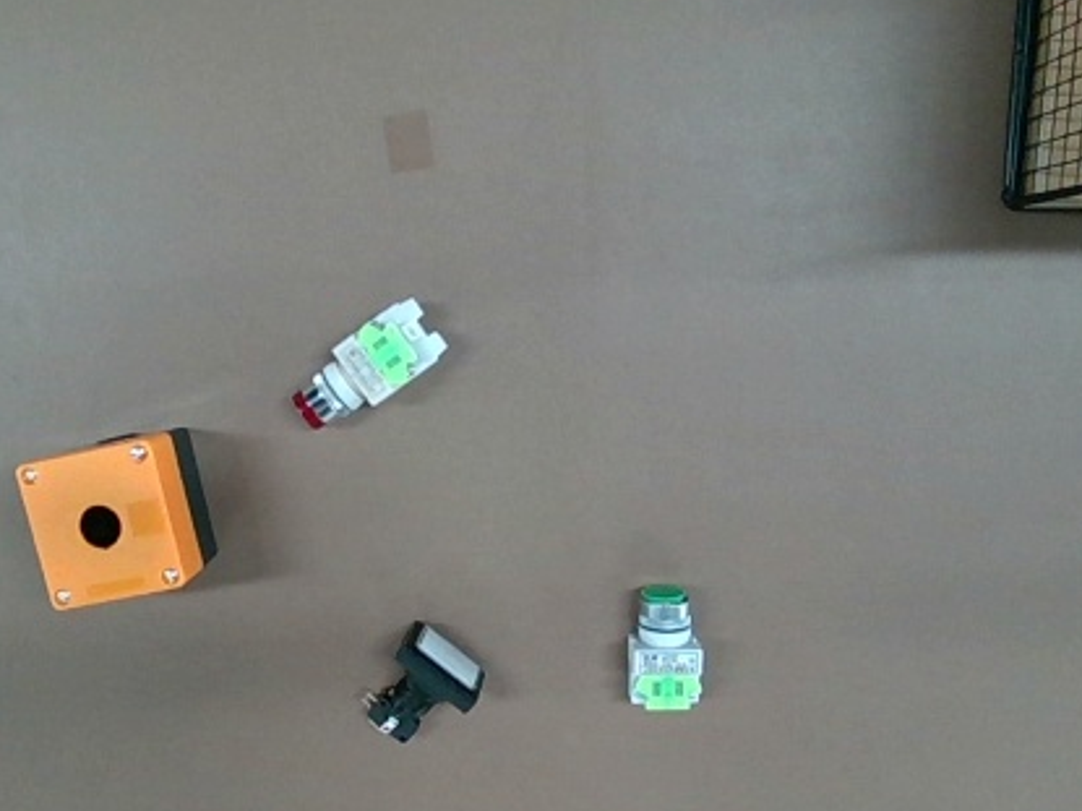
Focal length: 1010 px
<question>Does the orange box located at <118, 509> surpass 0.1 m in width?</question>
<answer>No</answer>
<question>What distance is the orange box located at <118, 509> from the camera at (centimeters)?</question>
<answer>Approximately 49.9 cm</answer>
